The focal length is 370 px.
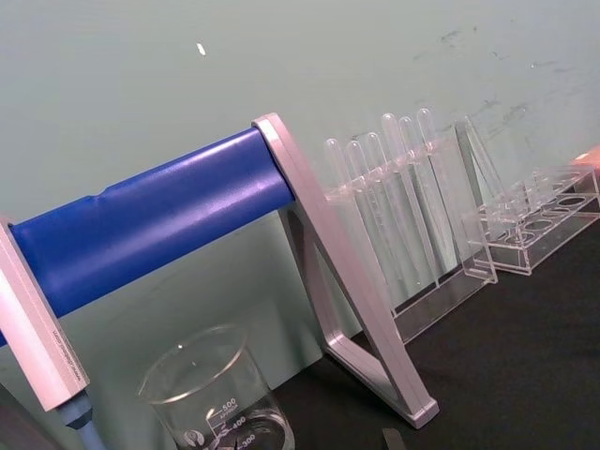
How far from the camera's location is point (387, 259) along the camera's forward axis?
0.519 m

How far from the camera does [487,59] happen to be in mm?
598

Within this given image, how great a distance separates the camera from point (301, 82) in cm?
48.7

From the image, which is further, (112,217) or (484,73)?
(484,73)

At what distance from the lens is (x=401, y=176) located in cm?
50.7

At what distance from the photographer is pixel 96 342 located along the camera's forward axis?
410 millimetres

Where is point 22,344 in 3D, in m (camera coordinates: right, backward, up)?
(-0.162, -0.212, -0.072)

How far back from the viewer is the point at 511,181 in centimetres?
63.8

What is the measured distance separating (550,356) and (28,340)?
437 millimetres

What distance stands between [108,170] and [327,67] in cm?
30.6

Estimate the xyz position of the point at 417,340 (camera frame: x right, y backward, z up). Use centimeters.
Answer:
(13.8, -43.8, -14.5)

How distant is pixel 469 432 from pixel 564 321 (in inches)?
6.83

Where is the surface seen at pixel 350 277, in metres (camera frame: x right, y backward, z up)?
(0.042, -0.322, -0.050)

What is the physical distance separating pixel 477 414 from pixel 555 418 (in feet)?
0.196

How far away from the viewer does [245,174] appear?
0.980 feet

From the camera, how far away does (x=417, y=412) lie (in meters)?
0.340

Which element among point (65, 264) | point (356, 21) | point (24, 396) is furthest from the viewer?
point (356, 21)

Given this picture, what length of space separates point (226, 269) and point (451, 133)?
397mm

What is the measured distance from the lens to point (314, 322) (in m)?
0.512

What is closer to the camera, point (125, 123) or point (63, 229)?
point (63, 229)

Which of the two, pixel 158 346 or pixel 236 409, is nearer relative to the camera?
pixel 236 409

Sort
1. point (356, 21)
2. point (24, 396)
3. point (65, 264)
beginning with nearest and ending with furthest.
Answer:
point (65, 264)
point (24, 396)
point (356, 21)

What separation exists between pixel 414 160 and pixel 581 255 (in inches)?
9.72
